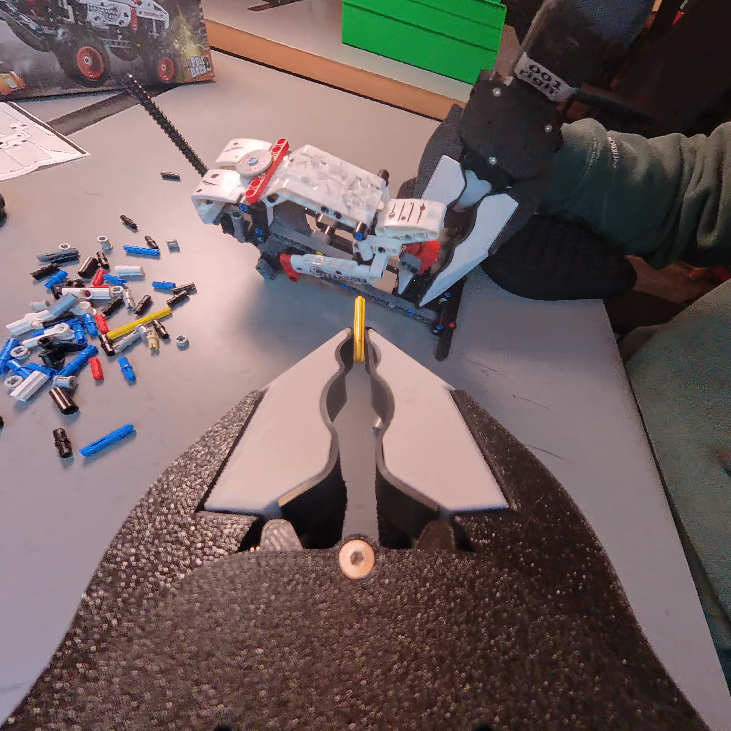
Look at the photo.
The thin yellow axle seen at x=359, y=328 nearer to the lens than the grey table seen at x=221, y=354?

yes

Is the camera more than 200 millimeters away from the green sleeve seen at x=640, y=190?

yes

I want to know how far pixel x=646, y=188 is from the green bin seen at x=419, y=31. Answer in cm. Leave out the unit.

51

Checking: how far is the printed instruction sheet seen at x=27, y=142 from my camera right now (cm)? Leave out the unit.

29

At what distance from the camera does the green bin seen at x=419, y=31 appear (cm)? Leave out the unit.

54

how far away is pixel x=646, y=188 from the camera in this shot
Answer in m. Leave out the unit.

0.30

